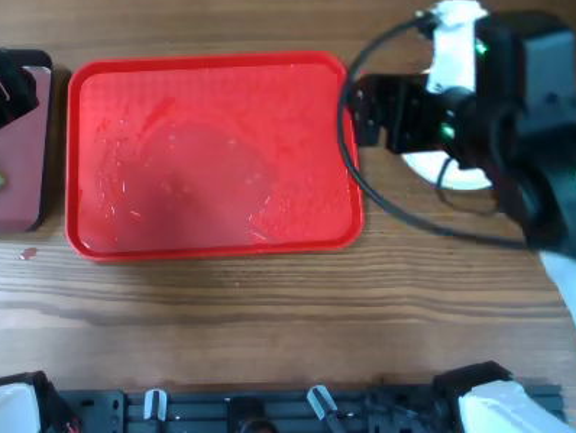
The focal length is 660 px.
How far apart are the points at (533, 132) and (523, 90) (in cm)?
3.3
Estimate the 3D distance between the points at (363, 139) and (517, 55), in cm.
17.1
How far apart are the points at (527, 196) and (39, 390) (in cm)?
51.7
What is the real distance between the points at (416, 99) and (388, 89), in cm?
2.6
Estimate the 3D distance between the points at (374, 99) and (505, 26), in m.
0.136
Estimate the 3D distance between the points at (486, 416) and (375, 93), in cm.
32.8
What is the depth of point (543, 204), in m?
0.429
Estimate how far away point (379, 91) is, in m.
0.578
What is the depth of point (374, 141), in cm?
60.2
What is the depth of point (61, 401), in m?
0.740
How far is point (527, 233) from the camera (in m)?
0.458
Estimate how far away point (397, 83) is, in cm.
57.0
